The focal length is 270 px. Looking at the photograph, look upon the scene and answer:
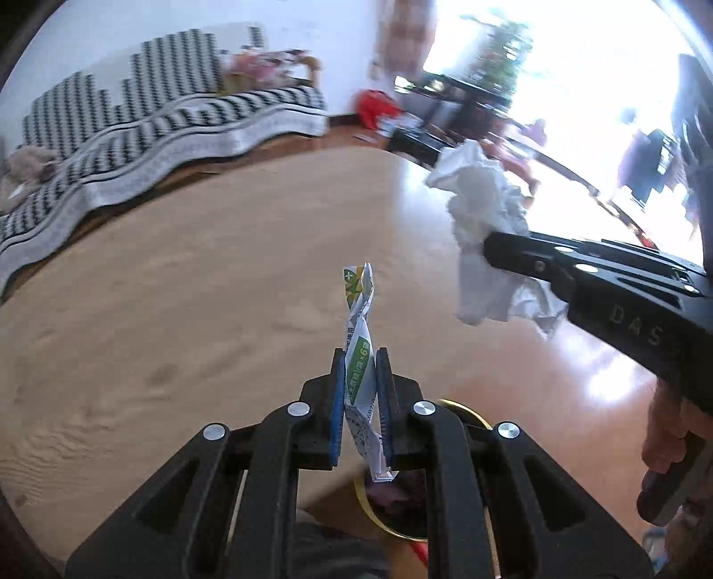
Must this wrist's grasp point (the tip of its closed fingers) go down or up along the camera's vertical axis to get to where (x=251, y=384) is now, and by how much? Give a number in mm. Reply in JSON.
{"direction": "down", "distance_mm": 52}

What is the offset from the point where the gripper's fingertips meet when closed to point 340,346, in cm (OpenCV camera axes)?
(-1.7, 2.1, 13.3)

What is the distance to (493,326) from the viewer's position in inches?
11.66

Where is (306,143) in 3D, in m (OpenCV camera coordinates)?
(-0.246, -0.701, 1.167)

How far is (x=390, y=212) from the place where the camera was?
1.394 feet

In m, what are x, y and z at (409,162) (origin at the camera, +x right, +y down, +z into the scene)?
(0.117, -0.289, 0.572)

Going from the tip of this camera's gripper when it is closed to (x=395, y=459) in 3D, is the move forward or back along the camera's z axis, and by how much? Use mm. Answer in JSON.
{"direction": "back", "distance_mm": 68}

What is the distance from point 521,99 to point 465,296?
3.48m

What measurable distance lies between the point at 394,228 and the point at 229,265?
23.7cm

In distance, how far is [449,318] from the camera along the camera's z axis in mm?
299

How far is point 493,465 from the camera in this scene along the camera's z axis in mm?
57

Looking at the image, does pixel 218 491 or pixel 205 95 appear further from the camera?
pixel 205 95

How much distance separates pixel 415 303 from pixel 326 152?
17.33 inches

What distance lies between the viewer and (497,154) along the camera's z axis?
1415 mm

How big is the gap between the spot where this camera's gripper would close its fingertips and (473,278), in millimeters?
74

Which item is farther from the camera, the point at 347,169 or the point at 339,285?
the point at 347,169

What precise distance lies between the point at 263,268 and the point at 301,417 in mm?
274

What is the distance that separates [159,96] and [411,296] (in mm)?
1501

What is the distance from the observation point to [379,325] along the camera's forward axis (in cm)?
28.4

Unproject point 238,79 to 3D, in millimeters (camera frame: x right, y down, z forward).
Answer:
(-612, -1077, 995)

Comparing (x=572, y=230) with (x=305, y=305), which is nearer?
(x=305, y=305)

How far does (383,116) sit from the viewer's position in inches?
80.12

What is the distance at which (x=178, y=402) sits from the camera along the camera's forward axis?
7.92 inches

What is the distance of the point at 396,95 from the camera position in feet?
7.32

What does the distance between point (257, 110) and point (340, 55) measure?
1.38 m

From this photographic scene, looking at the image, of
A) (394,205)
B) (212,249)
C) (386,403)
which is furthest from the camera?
(394,205)

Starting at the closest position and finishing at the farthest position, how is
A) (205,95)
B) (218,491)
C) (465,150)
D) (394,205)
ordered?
(218,491)
(465,150)
(394,205)
(205,95)
